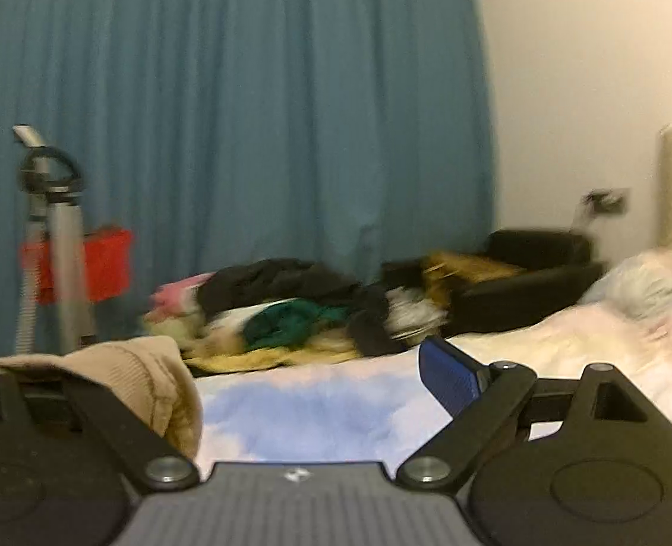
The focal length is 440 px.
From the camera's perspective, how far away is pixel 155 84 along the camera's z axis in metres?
1.375

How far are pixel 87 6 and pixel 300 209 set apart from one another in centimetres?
115.5

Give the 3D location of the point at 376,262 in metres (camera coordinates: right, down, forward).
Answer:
(0.149, -0.037, 1.627)

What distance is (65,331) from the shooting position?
3.054ft

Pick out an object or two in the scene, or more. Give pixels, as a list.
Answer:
- tan garment (141,374)

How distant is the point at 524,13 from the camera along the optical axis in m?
1.513

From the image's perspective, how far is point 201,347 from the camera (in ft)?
3.867

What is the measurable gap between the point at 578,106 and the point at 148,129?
1.584 m

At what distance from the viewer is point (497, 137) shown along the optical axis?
1.796 metres

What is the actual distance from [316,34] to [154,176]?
2.618ft

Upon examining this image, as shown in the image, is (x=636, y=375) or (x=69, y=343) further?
(x=69, y=343)

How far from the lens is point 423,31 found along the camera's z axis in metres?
1.629

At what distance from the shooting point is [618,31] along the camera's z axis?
1169 mm

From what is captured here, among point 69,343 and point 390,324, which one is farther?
point 390,324

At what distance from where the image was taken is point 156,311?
1.324 m

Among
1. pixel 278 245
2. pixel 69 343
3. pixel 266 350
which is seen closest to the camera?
pixel 69 343

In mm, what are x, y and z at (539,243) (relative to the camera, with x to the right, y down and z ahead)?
(796, -102, 1599)

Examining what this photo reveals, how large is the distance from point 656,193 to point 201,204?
1583 mm
